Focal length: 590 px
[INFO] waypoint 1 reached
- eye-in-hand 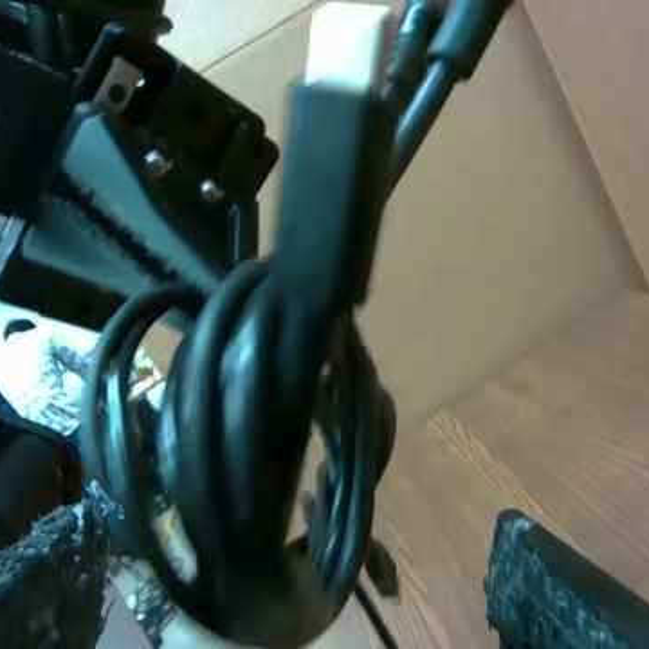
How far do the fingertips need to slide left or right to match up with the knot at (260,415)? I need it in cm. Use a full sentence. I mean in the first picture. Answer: Compared with the fingertips, the knot at (260,415) sits off to the side by 0.7 cm to the left.
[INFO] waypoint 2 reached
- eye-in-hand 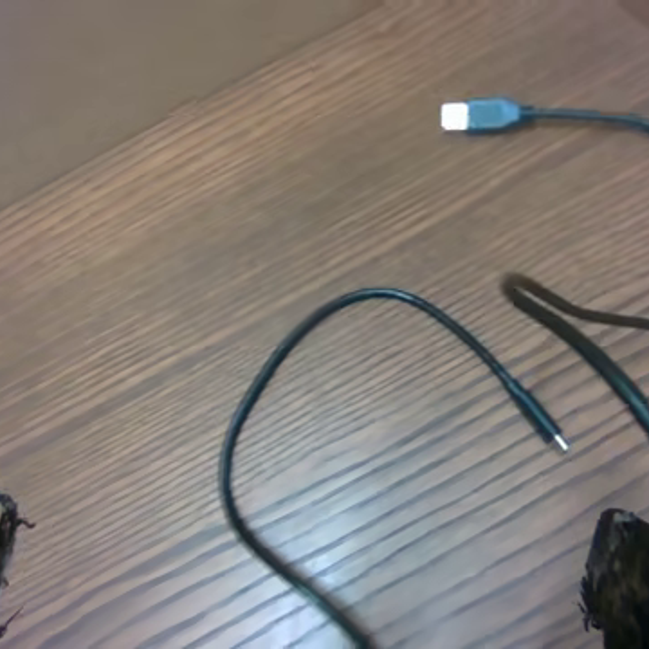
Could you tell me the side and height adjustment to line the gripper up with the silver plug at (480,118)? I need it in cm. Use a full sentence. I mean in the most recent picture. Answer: Lining up the fingers on the silver plug at (480,118) means moving them 9.4 cm to the right and 4.0 cm up.
